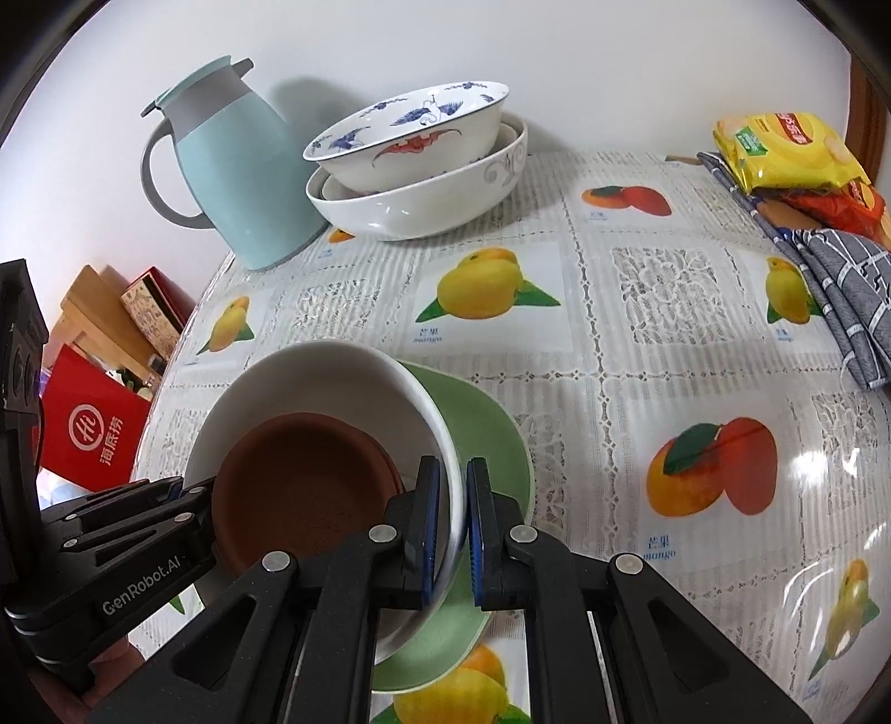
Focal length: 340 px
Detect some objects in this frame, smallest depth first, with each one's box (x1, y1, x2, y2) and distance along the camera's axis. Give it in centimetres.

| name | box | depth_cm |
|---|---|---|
| brown bowl | [212, 412, 402, 575] | 12.1 |
| light blue thermos jug | [141, 56, 324, 270] | 22.6 |

